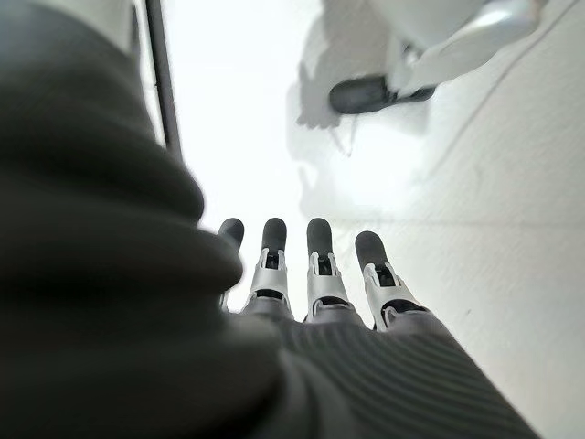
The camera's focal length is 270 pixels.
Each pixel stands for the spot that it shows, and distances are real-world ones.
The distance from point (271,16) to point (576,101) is 47.4 centimetres.
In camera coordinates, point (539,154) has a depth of 40.3 centimetres.
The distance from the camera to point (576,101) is 37.8 centimetres.
